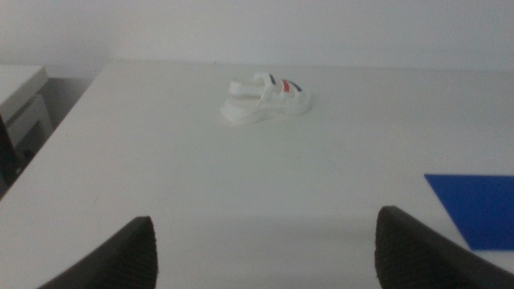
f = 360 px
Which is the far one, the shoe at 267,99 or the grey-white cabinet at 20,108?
grey-white cabinet

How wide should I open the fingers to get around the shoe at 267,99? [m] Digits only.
0.058

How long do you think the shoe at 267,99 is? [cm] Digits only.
10.5

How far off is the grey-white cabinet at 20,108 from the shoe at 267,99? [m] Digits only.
0.369

